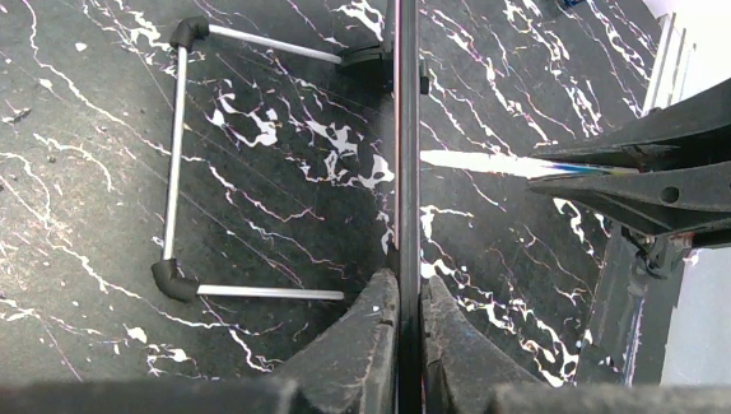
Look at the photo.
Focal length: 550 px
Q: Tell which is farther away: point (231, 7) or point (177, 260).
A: point (231, 7)
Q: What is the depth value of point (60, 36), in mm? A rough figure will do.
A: 285 mm
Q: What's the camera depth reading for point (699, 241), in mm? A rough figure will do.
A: 276 mm
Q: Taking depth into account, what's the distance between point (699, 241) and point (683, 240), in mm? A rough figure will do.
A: 9 mm
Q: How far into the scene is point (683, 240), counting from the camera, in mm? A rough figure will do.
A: 283 mm
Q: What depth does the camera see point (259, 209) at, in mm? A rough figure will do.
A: 321 mm
